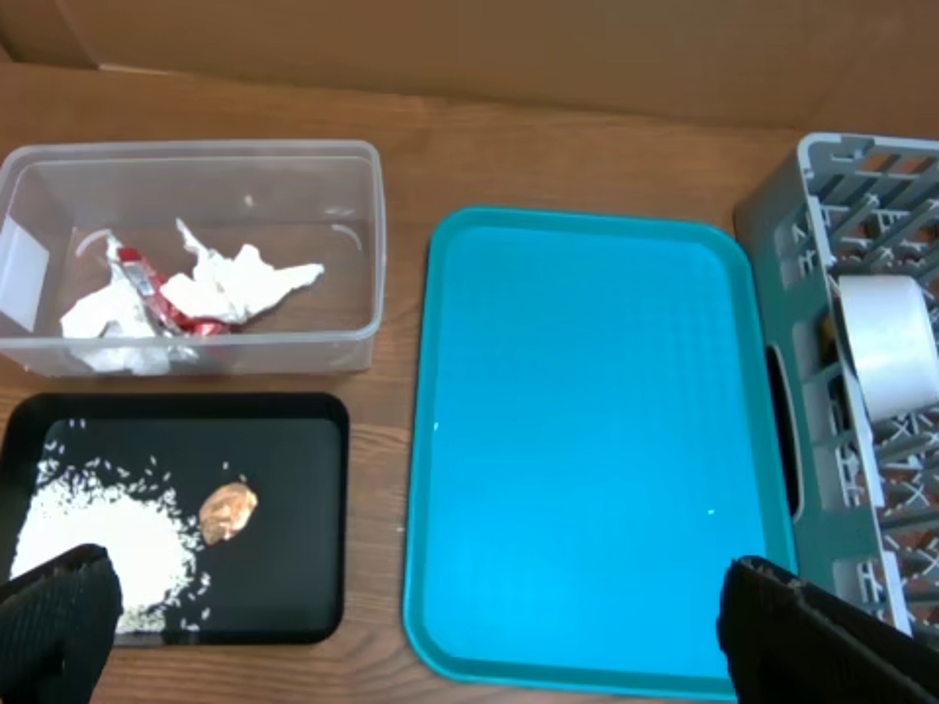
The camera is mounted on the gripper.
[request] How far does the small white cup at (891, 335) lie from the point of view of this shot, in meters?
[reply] about 0.447 m
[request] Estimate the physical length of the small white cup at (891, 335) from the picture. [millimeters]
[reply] about 102 mm
